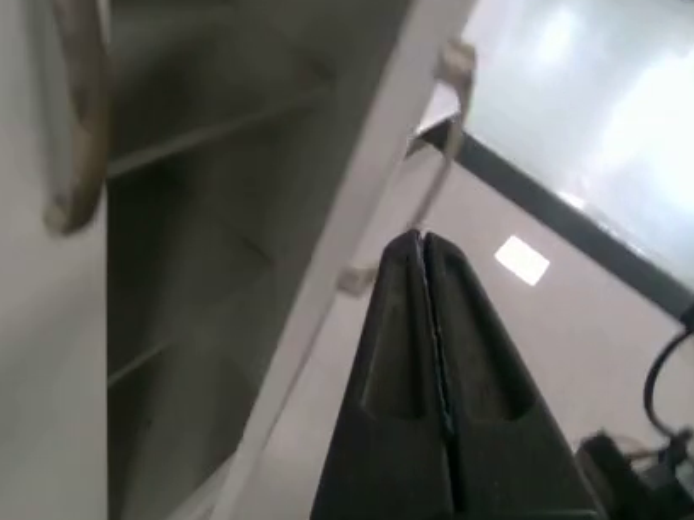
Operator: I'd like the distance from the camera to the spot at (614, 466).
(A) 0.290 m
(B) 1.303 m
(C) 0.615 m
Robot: A
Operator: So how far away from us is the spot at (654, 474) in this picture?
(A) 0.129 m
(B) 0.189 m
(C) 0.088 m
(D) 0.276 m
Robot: D
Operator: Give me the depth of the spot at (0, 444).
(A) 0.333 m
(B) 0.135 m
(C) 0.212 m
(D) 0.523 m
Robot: C
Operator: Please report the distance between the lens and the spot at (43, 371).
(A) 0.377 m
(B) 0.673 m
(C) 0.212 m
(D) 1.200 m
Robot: C
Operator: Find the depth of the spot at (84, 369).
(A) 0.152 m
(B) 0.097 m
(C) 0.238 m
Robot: C
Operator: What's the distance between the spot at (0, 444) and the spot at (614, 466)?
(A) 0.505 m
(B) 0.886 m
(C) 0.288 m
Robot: C
